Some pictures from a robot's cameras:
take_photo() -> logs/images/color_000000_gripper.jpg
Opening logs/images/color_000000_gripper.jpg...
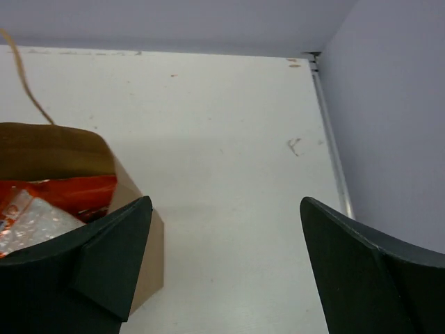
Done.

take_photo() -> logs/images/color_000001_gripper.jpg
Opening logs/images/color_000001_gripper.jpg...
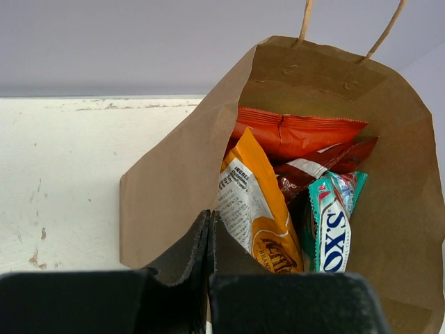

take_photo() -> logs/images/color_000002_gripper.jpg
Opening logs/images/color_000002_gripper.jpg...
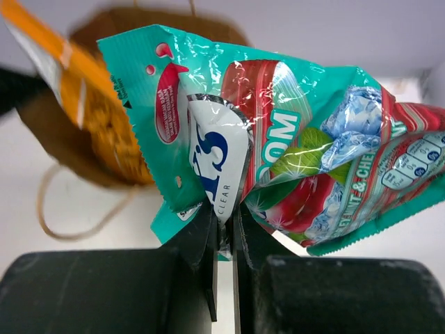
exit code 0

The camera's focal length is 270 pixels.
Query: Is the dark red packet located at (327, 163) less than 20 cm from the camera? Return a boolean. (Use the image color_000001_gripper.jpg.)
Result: False
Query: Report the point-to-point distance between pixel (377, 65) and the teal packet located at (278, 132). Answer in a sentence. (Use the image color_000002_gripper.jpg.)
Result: The distance of pixel (377, 65) from the teal packet located at (278, 132) is about 66 cm.
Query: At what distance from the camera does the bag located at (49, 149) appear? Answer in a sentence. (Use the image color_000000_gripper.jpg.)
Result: The camera is separated from the bag located at (49, 149) by 29 cm.
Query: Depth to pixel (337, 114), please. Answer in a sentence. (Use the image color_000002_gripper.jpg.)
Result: Measured from the camera, pixel (337, 114) is 11 cm away.
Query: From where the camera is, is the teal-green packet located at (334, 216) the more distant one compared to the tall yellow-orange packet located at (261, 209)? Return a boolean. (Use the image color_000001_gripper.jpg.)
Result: True
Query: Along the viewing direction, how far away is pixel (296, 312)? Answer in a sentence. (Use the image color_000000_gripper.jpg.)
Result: The camera sees pixel (296, 312) at a depth of 53 cm.
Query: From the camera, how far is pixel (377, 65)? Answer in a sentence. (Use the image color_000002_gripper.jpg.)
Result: The depth of pixel (377, 65) is 62 cm.
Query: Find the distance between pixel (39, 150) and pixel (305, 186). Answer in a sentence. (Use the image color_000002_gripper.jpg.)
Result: Pixel (39, 150) and pixel (305, 186) sit about 69 cm from each other.
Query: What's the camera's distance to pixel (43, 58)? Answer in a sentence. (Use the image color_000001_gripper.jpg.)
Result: Pixel (43, 58) sits 36 cm from the camera.
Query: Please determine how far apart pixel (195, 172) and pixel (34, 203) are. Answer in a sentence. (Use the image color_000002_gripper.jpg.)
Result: The 3D distance between pixel (195, 172) and pixel (34, 203) comes to 62 cm.
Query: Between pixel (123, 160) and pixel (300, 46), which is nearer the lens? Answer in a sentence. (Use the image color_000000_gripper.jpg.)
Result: In the comparison between pixel (300, 46) and pixel (123, 160), the closer to the camera is pixel (123, 160).
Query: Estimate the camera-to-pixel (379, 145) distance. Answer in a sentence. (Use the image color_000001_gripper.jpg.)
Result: Pixel (379, 145) has a depth from the camera of 28 cm.
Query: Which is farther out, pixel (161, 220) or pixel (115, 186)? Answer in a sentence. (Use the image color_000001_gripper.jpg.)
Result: Of pixel (161, 220) and pixel (115, 186), the one farther from the camera is pixel (115, 186).
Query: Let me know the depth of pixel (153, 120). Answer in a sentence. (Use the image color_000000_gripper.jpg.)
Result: The distance between the lens and pixel (153, 120) is 60 cm.
